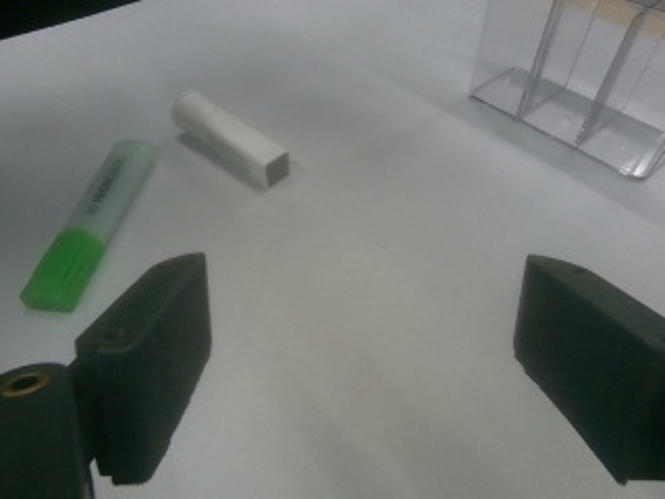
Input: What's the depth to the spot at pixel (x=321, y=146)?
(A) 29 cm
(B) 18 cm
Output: (A) 29 cm
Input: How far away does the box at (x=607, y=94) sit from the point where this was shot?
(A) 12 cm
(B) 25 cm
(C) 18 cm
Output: (B) 25 cm
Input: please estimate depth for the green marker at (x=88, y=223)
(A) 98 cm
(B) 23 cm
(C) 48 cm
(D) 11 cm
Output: (B) 23 cm
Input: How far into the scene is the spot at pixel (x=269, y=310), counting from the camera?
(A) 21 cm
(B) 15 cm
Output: (A) 21 cm
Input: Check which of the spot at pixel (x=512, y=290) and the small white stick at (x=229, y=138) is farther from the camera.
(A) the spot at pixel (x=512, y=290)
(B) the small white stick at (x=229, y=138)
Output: (B) the small white stick at (x=229, y=138)
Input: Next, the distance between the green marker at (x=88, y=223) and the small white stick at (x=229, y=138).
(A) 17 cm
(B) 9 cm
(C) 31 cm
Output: (B) 9 cm
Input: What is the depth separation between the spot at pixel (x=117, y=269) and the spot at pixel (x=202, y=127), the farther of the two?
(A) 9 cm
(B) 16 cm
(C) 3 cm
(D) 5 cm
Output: (D) 5 cm
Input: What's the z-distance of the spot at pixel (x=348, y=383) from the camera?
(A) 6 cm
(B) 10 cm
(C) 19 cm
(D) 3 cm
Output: (C) 19 cm
